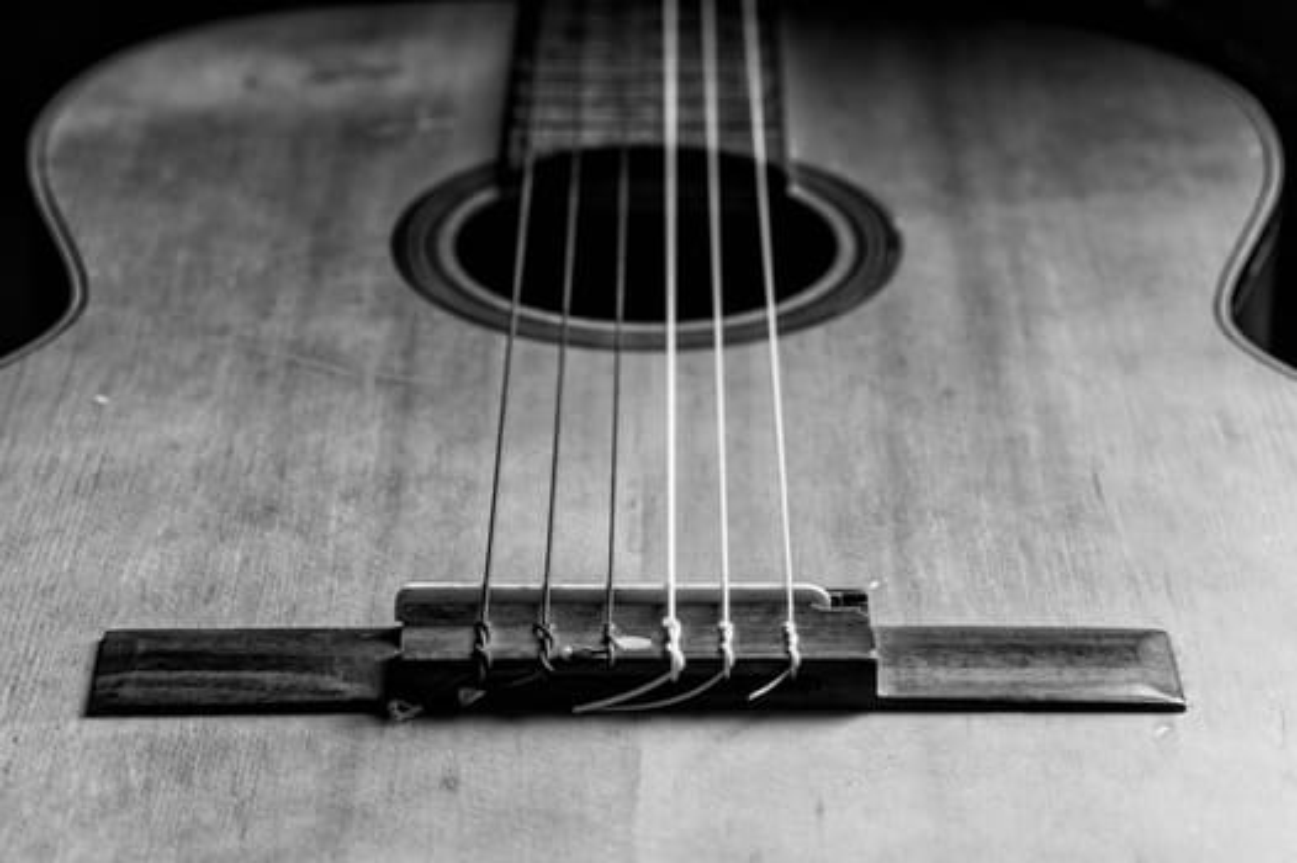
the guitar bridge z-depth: 45.9 cm
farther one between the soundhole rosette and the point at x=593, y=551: the soundhole rosette
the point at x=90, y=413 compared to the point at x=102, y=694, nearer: the point at x=102, y=694
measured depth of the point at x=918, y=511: 50.8 cm
